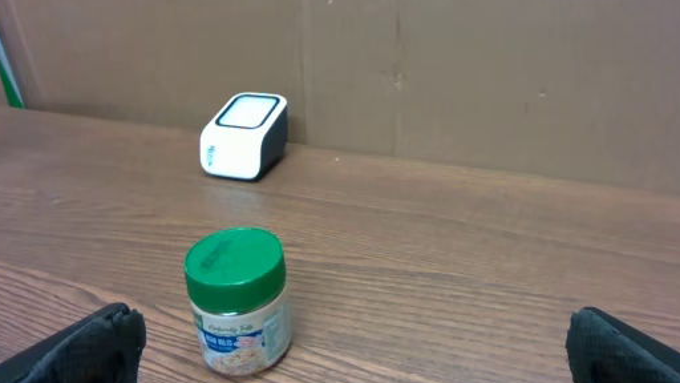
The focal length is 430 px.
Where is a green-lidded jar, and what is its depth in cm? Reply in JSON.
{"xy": [237, 279], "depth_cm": 26.9}
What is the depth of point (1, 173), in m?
0.598
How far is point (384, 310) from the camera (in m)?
0.362
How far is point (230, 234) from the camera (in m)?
0.313
